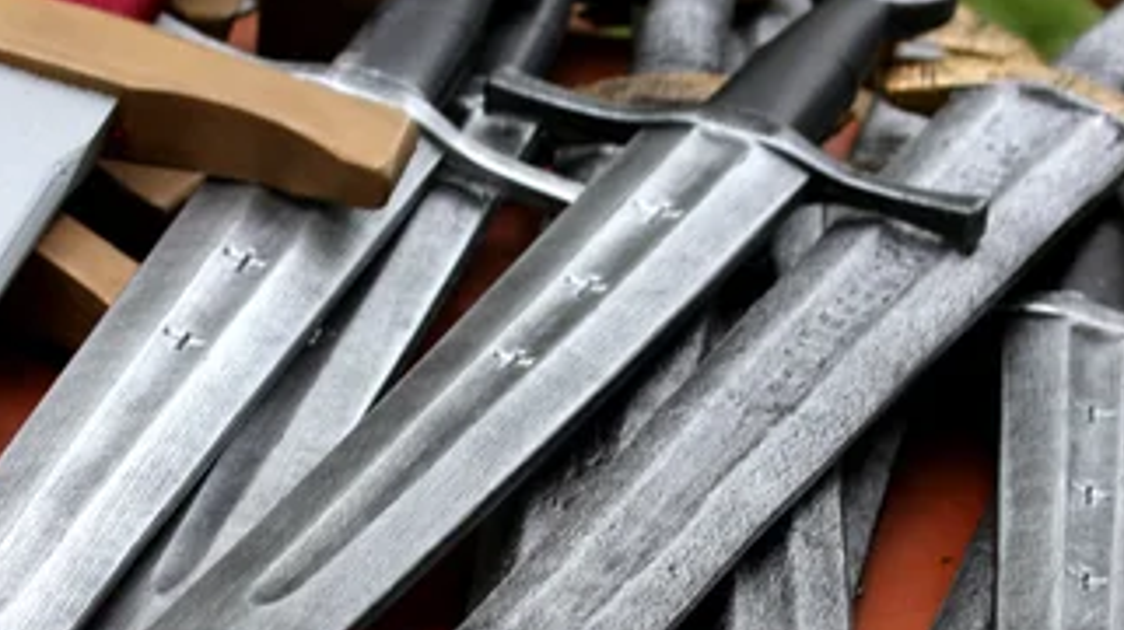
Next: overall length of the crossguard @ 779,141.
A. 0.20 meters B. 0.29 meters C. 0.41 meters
A

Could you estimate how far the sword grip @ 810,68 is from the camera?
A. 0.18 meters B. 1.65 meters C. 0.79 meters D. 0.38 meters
B

